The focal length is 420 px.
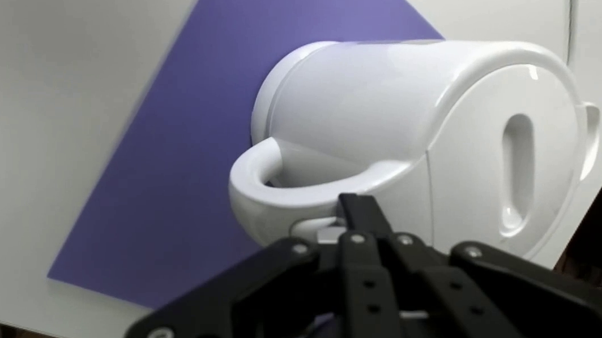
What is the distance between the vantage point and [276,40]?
32.0cm

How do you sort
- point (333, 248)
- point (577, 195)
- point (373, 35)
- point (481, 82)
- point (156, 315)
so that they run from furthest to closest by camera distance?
point (577, 195), point (373, 35), point (481, 82), point (333, 248), point (156, 315)

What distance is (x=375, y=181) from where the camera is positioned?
177 millimetres

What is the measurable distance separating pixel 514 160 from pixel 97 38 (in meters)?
0.255

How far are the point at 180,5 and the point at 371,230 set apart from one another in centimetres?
22.5

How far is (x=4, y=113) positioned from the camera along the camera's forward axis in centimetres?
25.3

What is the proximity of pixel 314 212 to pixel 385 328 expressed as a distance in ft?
0.319

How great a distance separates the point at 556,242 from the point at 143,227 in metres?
0.507

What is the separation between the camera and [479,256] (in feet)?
0.390

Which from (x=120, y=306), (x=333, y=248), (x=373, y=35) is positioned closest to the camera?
(x=333, y=248)

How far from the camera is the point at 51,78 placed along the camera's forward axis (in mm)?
260

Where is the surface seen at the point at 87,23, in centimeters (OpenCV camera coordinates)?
(-13.6, -9.3, 26.2)

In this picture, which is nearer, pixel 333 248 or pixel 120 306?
pixel 333 248

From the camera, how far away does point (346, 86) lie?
230 millimetres

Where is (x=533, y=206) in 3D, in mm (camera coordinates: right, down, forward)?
(114, 18, 210)

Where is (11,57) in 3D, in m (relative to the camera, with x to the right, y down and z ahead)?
(-0.177, -0.068, 0.248)

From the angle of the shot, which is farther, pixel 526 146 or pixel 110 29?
pixel 110 29

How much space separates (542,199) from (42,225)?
30.5cm

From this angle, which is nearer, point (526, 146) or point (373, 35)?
point (526, 146)

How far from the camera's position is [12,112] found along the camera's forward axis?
25.4 centimetres

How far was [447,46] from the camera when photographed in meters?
0.202

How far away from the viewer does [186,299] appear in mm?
96

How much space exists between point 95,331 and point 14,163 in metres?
0.141
